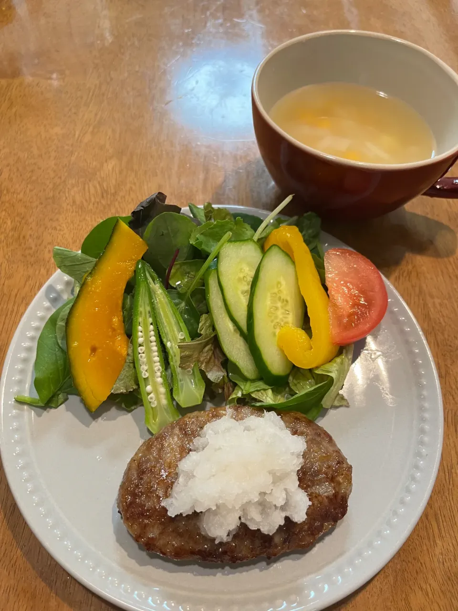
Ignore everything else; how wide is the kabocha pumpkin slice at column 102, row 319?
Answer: 0.031 m
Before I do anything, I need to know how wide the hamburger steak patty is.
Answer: 0.076 m
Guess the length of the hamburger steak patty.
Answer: 0.116 m
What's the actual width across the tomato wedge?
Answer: 0.033 m
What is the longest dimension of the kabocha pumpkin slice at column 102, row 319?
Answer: 0.108 m
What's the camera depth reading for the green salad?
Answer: 0.391 m
